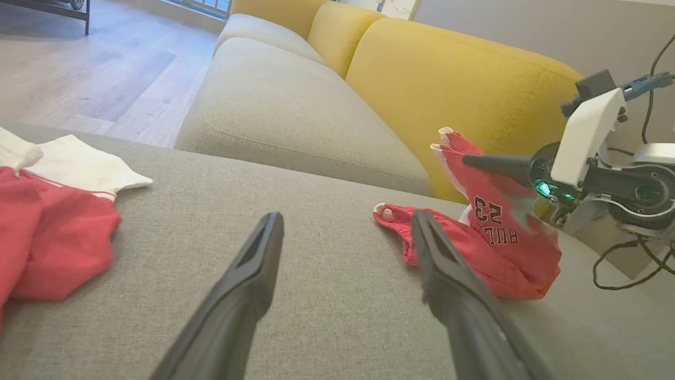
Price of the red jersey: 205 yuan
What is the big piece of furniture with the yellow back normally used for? It is a sofa, normally used for sitting or lounging on.
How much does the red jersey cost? 205 yuan
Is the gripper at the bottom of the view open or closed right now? The gripper is open, with its two fingers spread apart.
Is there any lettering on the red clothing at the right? Yes, there is.
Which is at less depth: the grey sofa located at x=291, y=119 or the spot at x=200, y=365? spot at x=200, y=365
